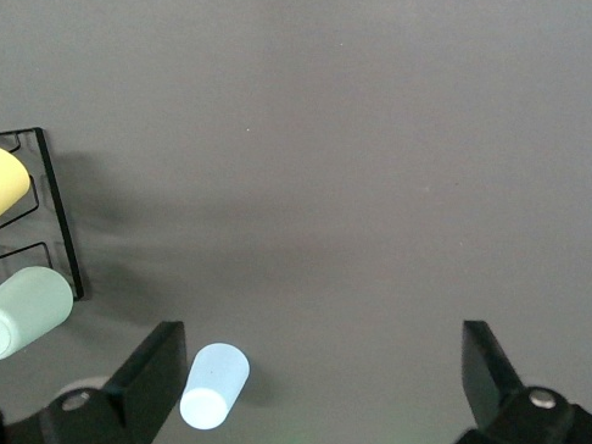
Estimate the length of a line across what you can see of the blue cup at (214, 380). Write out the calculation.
Actual span ≈ 10.4 cm
Edges: (192, 425), (232, 346)
Apparent span = √((232 - 192)² + (425 - 346)²) = 89 px
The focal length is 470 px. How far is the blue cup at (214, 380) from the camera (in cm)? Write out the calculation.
Distance from the camera = focal length × actual span / apparent span = 470 × 10.4 / 89 = 54.9 cm
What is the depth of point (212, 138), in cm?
57.3
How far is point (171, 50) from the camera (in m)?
0.55
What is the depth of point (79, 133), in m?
0.57
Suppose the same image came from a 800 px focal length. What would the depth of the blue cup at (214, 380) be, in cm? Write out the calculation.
Distance from the camera = focal length × actual span / apparent span = 800 × 10.4 / 89 = 93.5 cm
